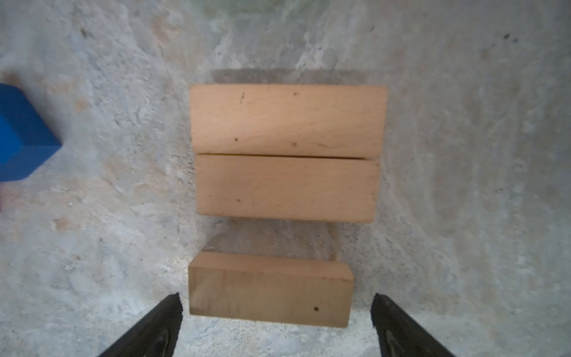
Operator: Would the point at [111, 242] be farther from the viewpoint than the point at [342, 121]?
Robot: yes
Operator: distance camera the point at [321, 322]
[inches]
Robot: roughly 3.7in
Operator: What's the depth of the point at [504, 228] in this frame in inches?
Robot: roughly 3.7in
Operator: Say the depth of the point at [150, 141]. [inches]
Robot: roughly 3.8in
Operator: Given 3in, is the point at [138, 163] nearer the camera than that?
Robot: no
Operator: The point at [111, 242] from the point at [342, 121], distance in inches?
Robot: roughly 5.0in
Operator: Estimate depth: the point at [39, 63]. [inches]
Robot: roughly 3.6in
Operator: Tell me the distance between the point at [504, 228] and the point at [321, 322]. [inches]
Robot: roughly 3.8in
